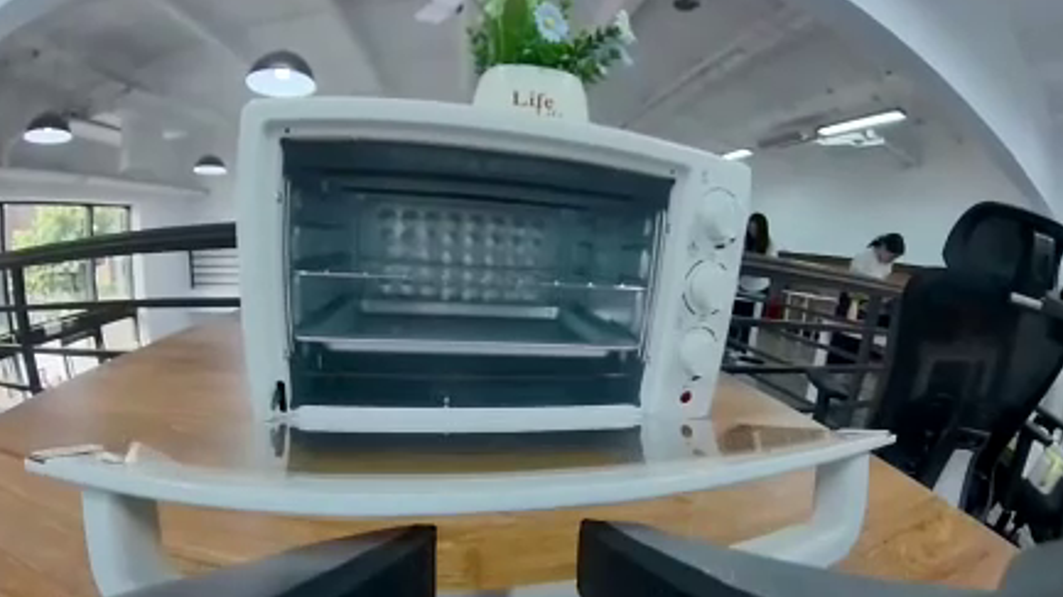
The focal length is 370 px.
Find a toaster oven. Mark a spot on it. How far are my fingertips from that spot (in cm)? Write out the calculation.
Where the fingertips would meet: at (540, 504), depth ~ 11.0 cm
Toaster oven: at (448, 266), depth ~ 50.3 cm
Ahead = object depth - fingertip depth = 50.3 - 11.0 = 39.3 cm
Right of the fingertips ~ -10.1 cm
Down from the fingertips ~ -14.7 cm
Distance = sqrt(ahead**2 + right**2 + down**2) = sqrt(39.3**2 + (-10.1)**2 + (-14.7)**2) = 43.2 cm
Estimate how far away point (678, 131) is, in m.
5.233
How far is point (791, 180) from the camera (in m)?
4.719
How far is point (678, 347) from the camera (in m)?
0.324
